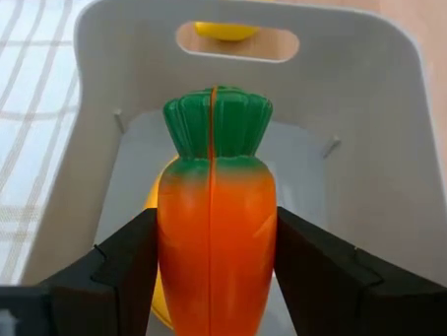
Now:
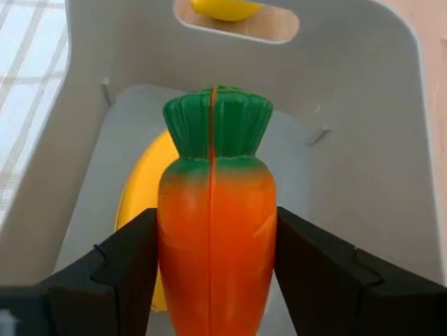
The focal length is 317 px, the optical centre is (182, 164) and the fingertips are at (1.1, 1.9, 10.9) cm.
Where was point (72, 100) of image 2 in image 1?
[86, 134]
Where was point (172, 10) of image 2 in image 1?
[176, 41]
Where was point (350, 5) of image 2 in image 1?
[346, 20]
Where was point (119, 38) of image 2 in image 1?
[127, 70]
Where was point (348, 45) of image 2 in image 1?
[349, 58]
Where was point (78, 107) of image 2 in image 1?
[92, 139]
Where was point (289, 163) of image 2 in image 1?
[303, 174]
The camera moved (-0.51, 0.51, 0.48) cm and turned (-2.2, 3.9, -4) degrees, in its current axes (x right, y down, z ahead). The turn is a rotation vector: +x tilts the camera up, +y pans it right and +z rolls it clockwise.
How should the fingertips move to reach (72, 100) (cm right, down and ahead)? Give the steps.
Match in image 1: (86, 134)
Lens distortion: small
Corrected for the turn = (86, 134) rotated by (2.2, -3.9, 4) degrees = (64, 113)
Parallax in y = 113 - 100 = 13 px
Pixels from centre = 113 - 164 = -51 px
Depth = (focal length × move down - pixels from centre × move ahead) / parallax = (317 × 0.51 - (-51) × 0.48) / 13 = (161.67 - (-24.48)) / 13 = 186.15 / 13 = 14.3 cm
Right of the camera = (x - centre x) × depth / focal length = (72 - 182) × 14.3 / 317 = -5.0 cm
Down from the camera = (y - centre y) × depth / focal length = (100 - 164) × 14.3 / 317 = -2.9 cm
From the fingertips = (right, down, depth) - fingertips = (-5.0, -2.9, 14.3) - (1.1, 1.9, 10.9) = (-6.1, -4.8, 3.4) cm
Would the fingertips close on that exact spot? no
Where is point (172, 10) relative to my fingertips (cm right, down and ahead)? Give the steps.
Match in image 1: (176, 41)
Lens distortion: small, but there's too little parallax to triangulate reliably
Depth by eye ≈ 16.0 cm
Right of the camera = (x - centre x) × depth / focal length = (172 - 182) × 16.0 / 317 = -0.5 cm
Down from the camera = (y - centre y) × depth / focal length = (10 - 164) × 16.0 / 317 = -7.8 cm
From the fingertips = (right, down, depth) - fingertips = (-0.5, -7.8, 16.0) - (1.1, 1.9, 10.9) = (-1.6, -9.7, 5.1) cm
Would the fingertips close on that exact spot? no
